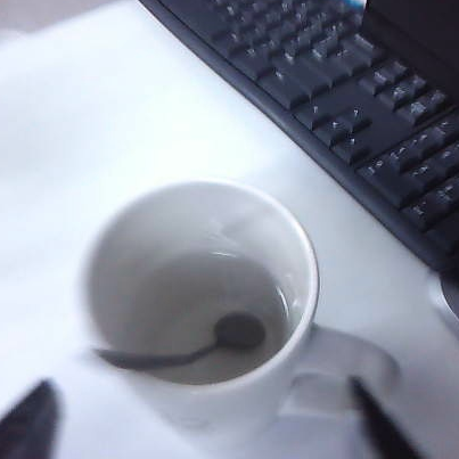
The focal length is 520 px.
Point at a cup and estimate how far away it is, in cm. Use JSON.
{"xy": [197, 251], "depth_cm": 22.2}
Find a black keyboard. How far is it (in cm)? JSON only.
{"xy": [431, 169], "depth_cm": 32.0}
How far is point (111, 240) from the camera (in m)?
0.19
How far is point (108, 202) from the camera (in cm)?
35.0
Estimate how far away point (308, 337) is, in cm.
17.4
